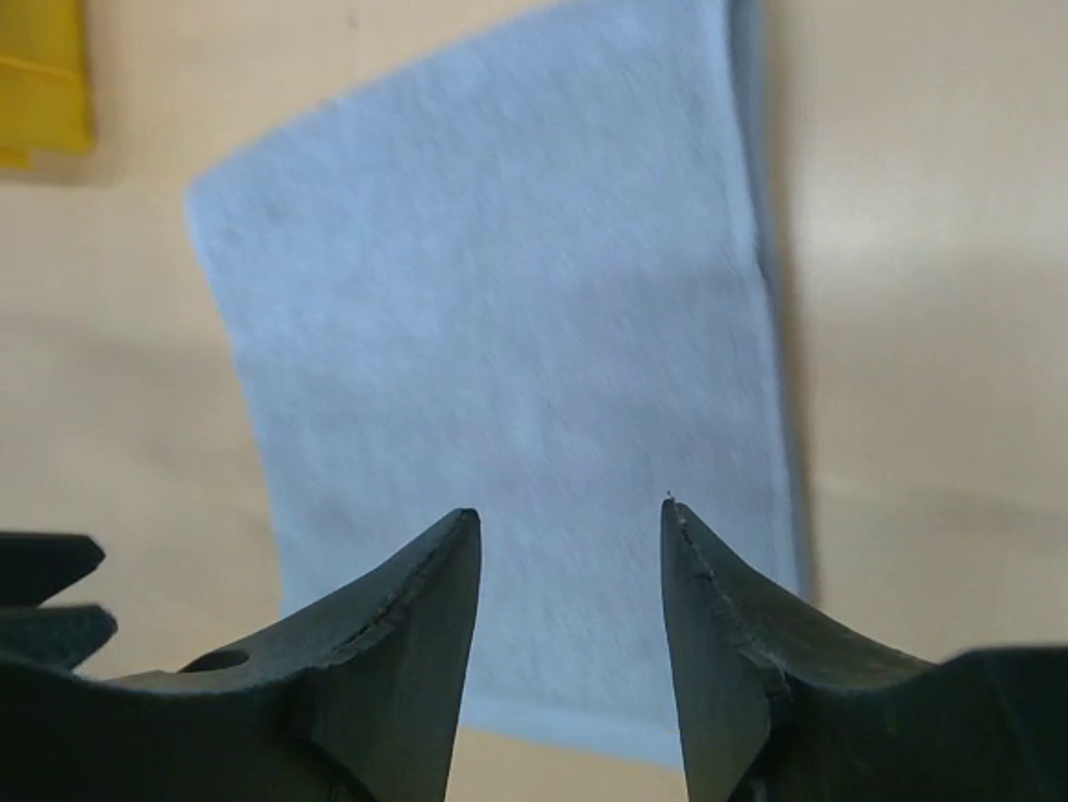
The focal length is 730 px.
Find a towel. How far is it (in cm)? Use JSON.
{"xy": [490, 270], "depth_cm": 26.0}
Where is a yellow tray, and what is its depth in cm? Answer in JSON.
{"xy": [43, 43], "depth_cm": 35.7}
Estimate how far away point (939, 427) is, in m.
0.190
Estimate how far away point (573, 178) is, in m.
0.237
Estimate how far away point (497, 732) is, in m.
0.291
